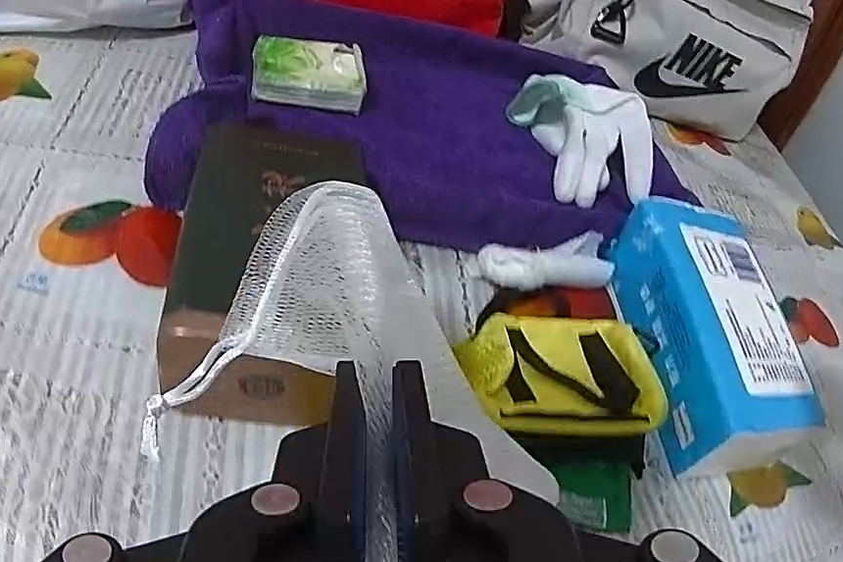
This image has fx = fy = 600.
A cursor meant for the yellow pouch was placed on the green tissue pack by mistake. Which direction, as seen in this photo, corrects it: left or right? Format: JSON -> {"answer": "right"}
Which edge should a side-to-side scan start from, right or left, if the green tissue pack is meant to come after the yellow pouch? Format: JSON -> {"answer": "right"}
